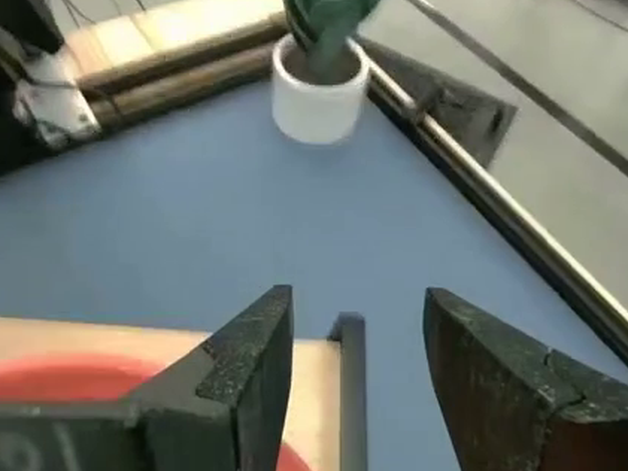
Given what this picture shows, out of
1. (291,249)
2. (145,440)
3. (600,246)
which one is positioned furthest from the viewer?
(600,246)

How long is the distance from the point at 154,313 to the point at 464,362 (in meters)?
0.365

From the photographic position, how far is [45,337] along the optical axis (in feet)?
0.790

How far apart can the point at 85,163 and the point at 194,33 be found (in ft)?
0.724

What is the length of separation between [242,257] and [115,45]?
0.316 m

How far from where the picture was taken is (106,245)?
43.5 centimetres

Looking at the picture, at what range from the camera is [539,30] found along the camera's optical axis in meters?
2.363

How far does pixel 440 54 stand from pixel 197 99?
190.6 cm

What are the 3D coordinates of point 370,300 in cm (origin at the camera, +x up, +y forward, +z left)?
(-5.8, 43.6, -5.1)

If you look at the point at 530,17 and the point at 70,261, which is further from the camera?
the point at 530,17

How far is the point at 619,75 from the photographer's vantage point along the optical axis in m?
2.227

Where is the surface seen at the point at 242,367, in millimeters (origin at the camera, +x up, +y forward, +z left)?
(-19, 68, 10)

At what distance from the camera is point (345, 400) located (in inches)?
9.42

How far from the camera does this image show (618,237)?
1.700 meters

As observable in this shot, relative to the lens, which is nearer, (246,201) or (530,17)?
(246,201)

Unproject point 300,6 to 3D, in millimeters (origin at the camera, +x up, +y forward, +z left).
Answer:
(212, 438, 13)

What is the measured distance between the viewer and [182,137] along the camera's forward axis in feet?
1.689

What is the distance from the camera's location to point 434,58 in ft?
7.074

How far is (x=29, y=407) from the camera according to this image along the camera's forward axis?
3.6cm

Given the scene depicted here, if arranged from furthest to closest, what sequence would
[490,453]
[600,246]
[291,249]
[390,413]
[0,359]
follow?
[600,246], [291,249], [390,413], [0,359], [490,453]

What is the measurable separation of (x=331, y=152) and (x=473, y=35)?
6.867ft

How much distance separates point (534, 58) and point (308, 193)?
216.7 cm

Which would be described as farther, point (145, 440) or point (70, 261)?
point (70, 261)
